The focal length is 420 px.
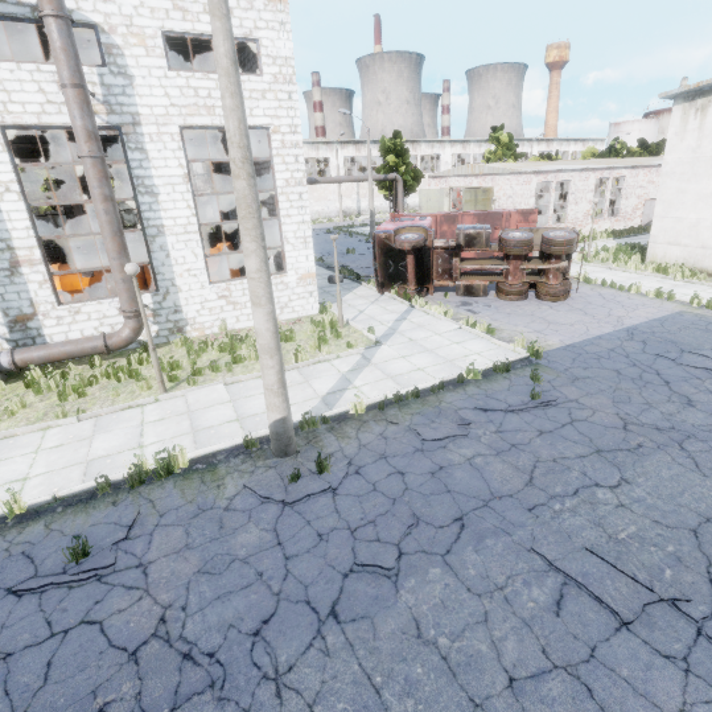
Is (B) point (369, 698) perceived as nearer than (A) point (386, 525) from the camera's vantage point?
Yes

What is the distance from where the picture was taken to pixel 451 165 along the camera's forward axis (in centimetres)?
6287

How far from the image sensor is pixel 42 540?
23.2 ft

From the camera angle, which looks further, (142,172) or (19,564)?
(142,172)

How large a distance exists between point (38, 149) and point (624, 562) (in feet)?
110

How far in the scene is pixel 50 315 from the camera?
44.9ft

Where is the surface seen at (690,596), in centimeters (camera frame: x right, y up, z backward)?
(420, -300, -523)

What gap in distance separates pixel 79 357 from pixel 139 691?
36.3ft

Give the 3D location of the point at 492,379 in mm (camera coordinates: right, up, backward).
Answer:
(3594, -588, -10949)

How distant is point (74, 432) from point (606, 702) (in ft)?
35.3

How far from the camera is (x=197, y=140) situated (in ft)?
95.9

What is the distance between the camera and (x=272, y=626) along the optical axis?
17.8 feet

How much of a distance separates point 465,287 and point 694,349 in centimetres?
857

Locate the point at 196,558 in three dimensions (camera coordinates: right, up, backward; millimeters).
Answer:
(-2323, -2939, -6493)

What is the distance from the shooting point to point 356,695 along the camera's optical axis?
4.64m

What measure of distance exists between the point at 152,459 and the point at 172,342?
7.84m

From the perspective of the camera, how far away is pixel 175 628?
5532 millimetres

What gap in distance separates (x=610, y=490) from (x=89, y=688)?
7603mm

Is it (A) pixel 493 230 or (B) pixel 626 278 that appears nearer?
(B) pixel 626 278

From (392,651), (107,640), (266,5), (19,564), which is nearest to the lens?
(392,651)

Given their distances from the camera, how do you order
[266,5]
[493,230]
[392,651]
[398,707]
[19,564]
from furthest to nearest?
[493,230] > [266,5] > [19,564] > [392,651] > [398,707]

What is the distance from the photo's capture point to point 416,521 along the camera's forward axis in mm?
6763

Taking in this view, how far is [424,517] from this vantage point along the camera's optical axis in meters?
6.82
